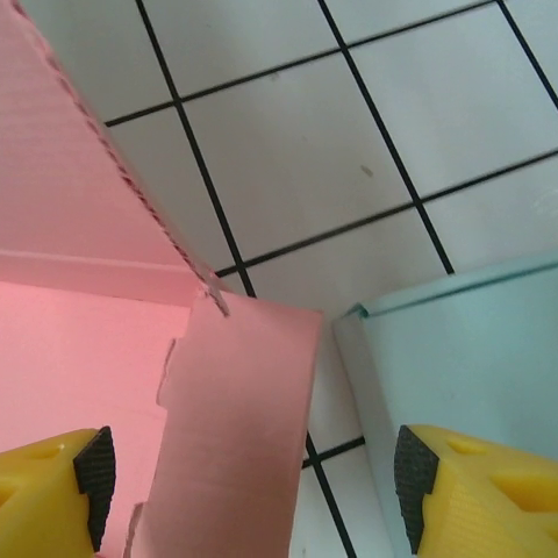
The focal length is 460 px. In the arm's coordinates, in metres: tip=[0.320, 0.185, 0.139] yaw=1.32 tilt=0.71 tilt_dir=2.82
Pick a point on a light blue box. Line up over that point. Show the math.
Light blue box: pixel (489, 362)
Going straight down, the gripper lands at: (247, 439)
Gap right in the picture ≈ 0.101 m
Gap up in the picture ≈ 0.024 m
Picture right, in the arm's axes = (cos(yaw), sin(yaw)) = (cos(1.32), sin(1.32)) = (0.248, 0.969)
Picture up, in the arm's axes = (-sin(yaw), cos(yaw)) = (-0.969, 0.248)
Move = gap right · picture right + gap up · picture up = 0.101 · (0.248, 0.969) + 0.024 · (-0.969, 0.248) = (0.002, 0.104) m
Target = tip + move = (0.320, 0.185) + (0.002, 0.104) = (0.322, 0.289) m
Length of the move = √(0.002² + 0.104²) = 0.104 m
Already lined up (within 0.02 m)? 0.104 ≥ 0.02, so no
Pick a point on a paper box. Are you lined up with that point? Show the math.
Paper box: pixel (49, 372)
Going straight down, the gripper lands at: (247, 439)
Gap right in the picture ≈ -0.089 m
Gap up in the picture ≈ 0.024 m
Picture right, in the arm's axes = (cos(yaw), sin(yaw)) = (cos(1.32), sin(1.32)) = (0.248, 0.969)
Picture up, in the arm's axes = (-sin(yaw), cos(yaw)) = (-0.969, 0.248)
Move = gap right · picture right + gap up · picture up = -0.089 · (0.248, 0.969) + 0.024 · (-0.969, 0.248) = (-0.045, -0.080) m
Target = tip + move = (0.320, 0.185) + (-0.045, -0.080) = (0.275, 0.105) m
Length of the move = √((-0.045)² + (-0.080)²) = 0.092 m
Lined up (within 0.02 m)? 0.092 ≥ 0.02, so no
